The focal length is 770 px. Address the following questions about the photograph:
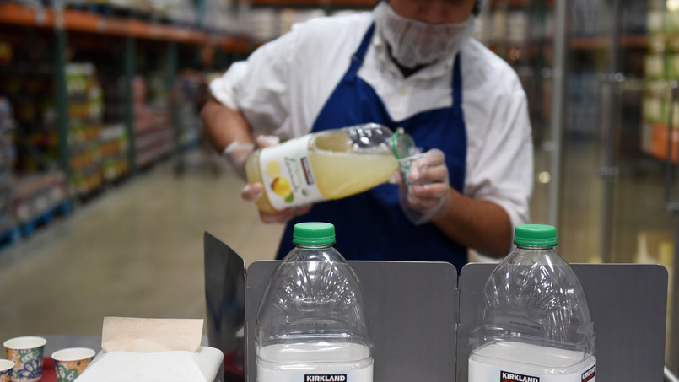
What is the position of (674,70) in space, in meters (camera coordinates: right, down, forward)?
(1.43, -0.51, 3.26)

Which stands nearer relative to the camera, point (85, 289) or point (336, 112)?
point (336, 112)

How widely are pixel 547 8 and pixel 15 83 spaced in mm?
4209

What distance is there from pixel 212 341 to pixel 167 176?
7.78m

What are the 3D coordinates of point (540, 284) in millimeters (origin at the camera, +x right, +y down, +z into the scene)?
(277, 129, 1051)

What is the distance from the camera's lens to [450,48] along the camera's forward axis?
5.72ft

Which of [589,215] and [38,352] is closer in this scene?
[38,352]

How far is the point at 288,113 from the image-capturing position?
197 cm

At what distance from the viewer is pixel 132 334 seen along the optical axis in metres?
1.03

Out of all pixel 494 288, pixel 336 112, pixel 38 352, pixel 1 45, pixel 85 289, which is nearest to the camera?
pixel 494 288

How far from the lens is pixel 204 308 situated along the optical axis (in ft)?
4.42

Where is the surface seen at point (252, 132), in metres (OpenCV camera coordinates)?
(-0.23, -0.15, 2.01)

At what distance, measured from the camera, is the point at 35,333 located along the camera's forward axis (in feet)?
12.2

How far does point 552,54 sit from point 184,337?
4.12 meters

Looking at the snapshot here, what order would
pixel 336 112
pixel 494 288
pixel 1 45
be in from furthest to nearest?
pixel 1 45 → pixel 336 112 → pixel 494 288

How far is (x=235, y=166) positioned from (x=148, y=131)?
7.67 meters

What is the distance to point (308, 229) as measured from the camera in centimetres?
97

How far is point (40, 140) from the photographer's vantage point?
633cm

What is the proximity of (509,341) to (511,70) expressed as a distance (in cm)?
99

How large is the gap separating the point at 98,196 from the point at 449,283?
6.76 metres

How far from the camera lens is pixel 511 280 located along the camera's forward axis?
108 centimetres

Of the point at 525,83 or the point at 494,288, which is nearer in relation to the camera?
the point at 494,288

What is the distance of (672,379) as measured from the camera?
1.28m
